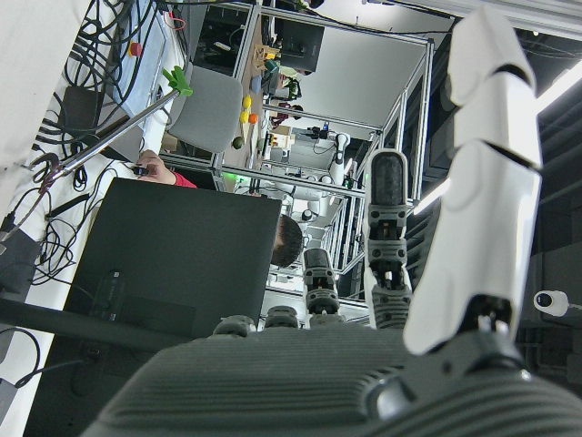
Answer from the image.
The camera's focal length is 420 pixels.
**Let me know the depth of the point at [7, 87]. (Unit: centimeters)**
Approximately 49.7 cm.

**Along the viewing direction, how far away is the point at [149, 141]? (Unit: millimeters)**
Depth: 1230 mm.

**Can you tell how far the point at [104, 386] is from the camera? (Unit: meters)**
It's about 0.648 m away.

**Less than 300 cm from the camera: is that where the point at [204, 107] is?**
Yep

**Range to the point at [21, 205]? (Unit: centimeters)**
Estimated at 65.9 cm.

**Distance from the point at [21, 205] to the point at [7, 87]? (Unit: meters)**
roughly 0.228 m

